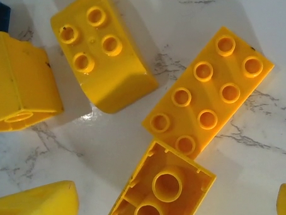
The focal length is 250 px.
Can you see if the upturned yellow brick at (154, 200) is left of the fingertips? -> yes
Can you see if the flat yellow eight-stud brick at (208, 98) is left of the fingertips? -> no
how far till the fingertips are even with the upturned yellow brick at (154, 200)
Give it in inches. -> about 0.4 in
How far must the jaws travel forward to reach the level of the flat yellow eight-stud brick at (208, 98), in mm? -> about 37 mm
